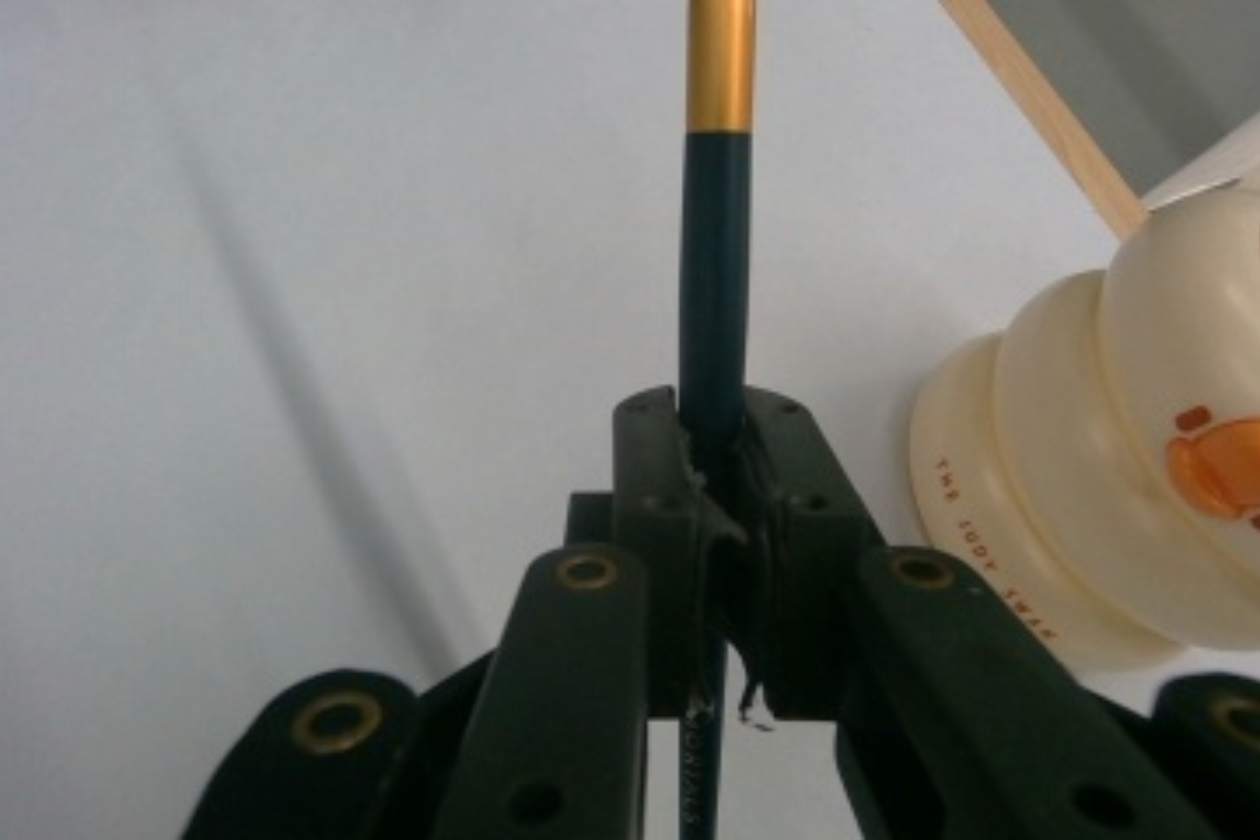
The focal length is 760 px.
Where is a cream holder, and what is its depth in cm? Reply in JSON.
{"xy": [1146, 446], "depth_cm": 15.7}
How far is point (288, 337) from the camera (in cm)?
17.1
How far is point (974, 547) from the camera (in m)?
0.20
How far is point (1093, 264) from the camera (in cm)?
32.6
